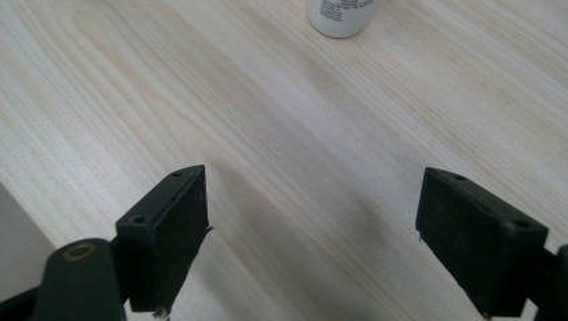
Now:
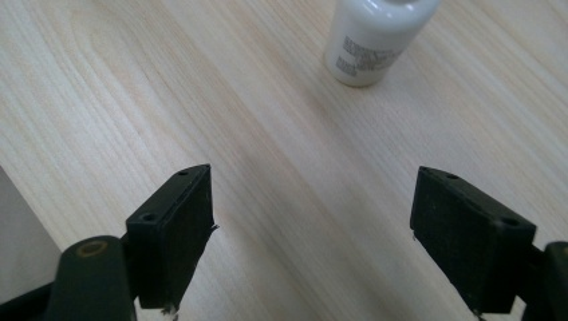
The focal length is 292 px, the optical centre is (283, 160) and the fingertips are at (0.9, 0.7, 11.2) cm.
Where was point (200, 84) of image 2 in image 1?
[189, 51]
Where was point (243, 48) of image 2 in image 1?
[228, 16]
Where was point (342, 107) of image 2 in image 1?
[332, 58]
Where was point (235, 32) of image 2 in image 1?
[219, 3]
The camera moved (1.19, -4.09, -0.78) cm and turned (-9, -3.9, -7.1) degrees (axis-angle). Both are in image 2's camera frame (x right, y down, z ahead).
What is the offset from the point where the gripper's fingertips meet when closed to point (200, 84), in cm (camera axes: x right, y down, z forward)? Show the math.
In image 1: (189, 51)
Lens distortion: small
Without the rotation = (189, 51) rotated by (9, 3.9, 7.1) degrees = (222, -13)
Disparity in y = -13 − 84 = -97 px
Pixels from centre = -13 − 160 = -173 px
Depth = (focal length × move down − pixels from centre × move ahead) ÷ disparity = (292 × (-4.09) − (-173) × (-0.78)) ÷ (-97) = (-1194.28 − 134.94) ÷ (-97) = -1329.22 ÷ (-97) = 13.7 cm
Right of the camera = (x − centre x) × depth ÷ focal length = (200 − 283) × 13.7 ÷ 292 = -3.9 cm
Down from the camera = (y − centre y) × depth ÷ focal length = (84 − 160) × 13.7 ÷ 292 = -3.6 cm
From the fingertips = (right, down, depth) − fingertips = (-3.9, -3.6, 13.7) − (0.9, 0.7, 11.2) = (-4.8, -4.3, 2.5) cm
Would the fingertips close on that exact spot? no
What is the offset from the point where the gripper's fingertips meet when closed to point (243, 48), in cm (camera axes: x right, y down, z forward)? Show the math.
In image 1: (228, 16)
Lens distortion: small
Without the rotation = (228, 16) rotated by (9, 3.9, 7.1) degrees = (267, -50)
Disparity in y = -50 − 48 = -98 px
Pixels from centre = -50 − 160 = -210 px
Depth = (focal length × move down − pixels from centre × move ahead) ÷ disparity = (292 × (-4.09) − (-210) × (-0.78)) ÷ (-98) = (-1194.28 − 163.8) ÷ (-98) = -1358.08 ÷ (-98) = 13.9 cm
Right of the camera = (x − centre x) × depth ÷ focal length = (243 − 283) × 13.9 ÷ 292 = -1.9 cm
Down from the camera = (y − centre y) × depth ÷ focal length = (48 − 160) × 13.9 ÷ 292 = -5.3 cm
From the fingertips = (right, down, depth) − fingertips = (-1.9, -5.3, 13.9) − (0.9, 0.7, 11.2) = (-2.8, -6.0, 2.7) cm
Would the fingertips close on that exact spot? no
